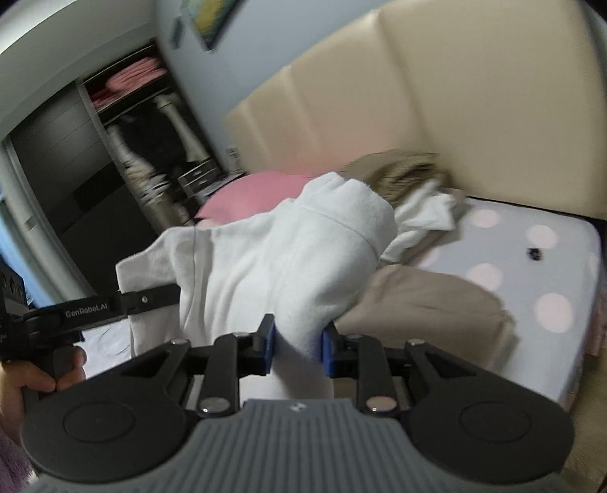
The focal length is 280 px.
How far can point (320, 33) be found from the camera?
0.763 m

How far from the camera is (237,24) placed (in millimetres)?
1022

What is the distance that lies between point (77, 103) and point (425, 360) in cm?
307.3

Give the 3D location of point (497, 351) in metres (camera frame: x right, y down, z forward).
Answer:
(0.257, 0.122, 0.286)

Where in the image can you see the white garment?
(281, 250)

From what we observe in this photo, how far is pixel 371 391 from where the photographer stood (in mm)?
64

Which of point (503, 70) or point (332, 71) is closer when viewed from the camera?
point (503, 70)

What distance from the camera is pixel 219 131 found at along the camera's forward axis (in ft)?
6.935

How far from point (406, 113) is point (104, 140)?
8.390 feet

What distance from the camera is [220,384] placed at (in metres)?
0.066

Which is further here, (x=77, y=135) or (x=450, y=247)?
(x=77, y=135)

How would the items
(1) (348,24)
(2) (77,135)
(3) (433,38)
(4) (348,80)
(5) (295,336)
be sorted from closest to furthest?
(5) (295,336) → (3) (433,38) → (1) (348,24) → (4) (348,80) → (2) (77,135)

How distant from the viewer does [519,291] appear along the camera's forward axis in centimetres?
36.9

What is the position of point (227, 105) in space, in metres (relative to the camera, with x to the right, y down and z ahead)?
(-0.481, -1.025, 1.691)

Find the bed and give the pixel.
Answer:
(546, 266)

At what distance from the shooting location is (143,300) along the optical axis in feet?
0.633

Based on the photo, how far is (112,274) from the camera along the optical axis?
7.338 feet

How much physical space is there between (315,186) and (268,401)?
12.2 cm

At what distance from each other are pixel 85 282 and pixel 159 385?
2845 mm
